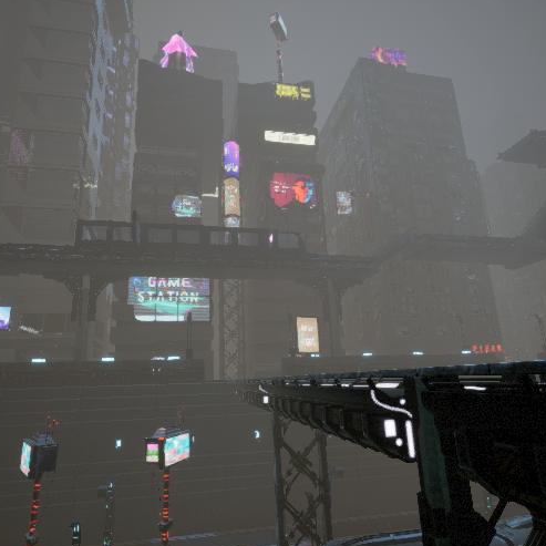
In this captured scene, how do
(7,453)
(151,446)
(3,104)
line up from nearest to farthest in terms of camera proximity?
(151,446), (7,453), (3,104)

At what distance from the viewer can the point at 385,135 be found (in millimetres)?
56792

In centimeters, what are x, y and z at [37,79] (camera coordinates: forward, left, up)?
(5237, 3467, 2825)

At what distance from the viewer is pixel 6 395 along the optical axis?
27.0m

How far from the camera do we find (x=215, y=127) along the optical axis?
51424 millimetres

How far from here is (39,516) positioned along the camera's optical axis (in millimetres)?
25141

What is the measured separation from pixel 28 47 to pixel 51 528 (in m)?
63.4

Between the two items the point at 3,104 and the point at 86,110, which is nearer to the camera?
the point at 3,104

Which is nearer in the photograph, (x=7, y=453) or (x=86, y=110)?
(x=7, y=453)

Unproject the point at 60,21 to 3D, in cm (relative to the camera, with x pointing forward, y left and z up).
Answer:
(5609, 3304, 3874)

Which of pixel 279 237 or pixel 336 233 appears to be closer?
pixel 279 237

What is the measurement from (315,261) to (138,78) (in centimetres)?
3744

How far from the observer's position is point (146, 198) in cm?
4445

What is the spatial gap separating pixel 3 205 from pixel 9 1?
33981mm

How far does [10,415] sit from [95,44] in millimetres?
58467

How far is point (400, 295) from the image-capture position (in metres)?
49.2

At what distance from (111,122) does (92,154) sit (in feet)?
88.8

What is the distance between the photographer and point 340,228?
64.8 meters

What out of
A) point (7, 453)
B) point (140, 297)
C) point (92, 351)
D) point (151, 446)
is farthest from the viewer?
point (92, 351)

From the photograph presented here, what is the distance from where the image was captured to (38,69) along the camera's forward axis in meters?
53.5

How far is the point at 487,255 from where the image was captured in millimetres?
45403

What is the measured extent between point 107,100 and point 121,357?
2545 inches

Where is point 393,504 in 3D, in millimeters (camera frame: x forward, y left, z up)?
(31552, -10982, -21186)
